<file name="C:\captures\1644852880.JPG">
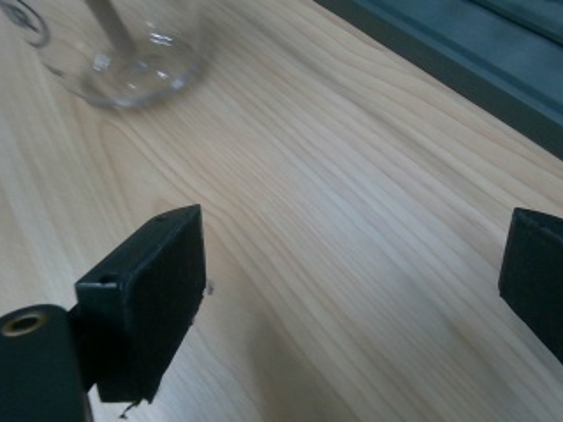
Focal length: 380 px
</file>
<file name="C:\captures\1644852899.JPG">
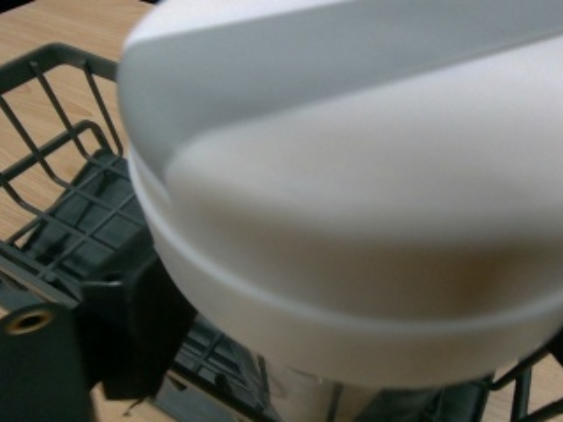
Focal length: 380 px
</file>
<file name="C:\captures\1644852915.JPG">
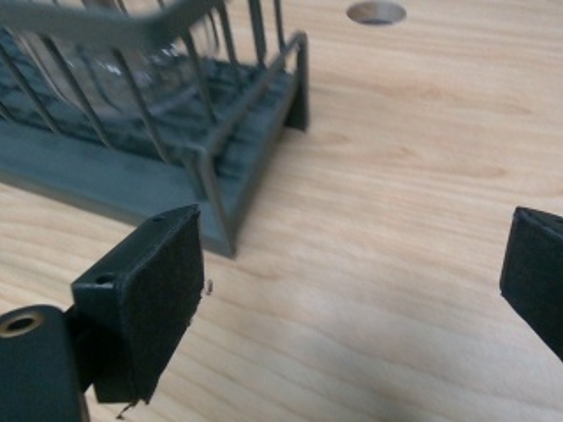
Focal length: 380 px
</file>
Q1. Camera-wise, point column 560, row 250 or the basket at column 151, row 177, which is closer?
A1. point column 560, row 250

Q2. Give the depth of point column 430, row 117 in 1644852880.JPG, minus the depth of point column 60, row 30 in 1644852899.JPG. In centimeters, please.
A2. -26.5 cm

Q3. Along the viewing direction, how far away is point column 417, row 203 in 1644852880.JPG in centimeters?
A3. 13.8 cm

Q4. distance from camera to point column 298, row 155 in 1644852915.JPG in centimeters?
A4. 21.0 cm

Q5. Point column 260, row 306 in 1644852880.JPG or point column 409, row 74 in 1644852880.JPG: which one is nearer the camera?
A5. point column 260, row 306 in 1644852880.JPG

